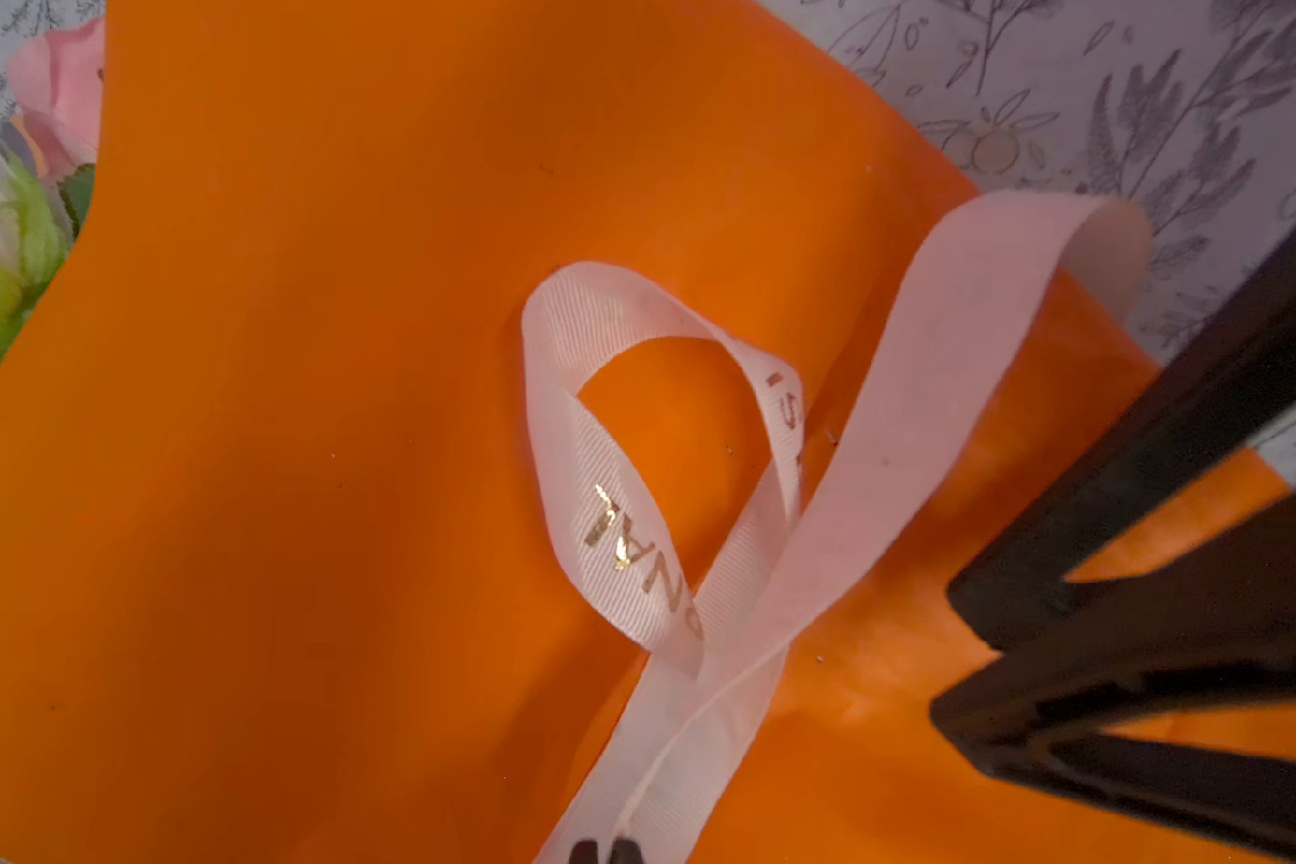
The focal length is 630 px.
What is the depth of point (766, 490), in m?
0.132
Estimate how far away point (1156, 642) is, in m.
0.062
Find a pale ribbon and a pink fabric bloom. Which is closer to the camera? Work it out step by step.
Pale ribbon: at (719, 635), depth ≈ 12.7 cm
Pink fabric bloom: at (58, 62), depth ≈ 18.7 cm
Depths: 12.7 < 18.7
Closer: pale ribbon
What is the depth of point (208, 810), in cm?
14.7
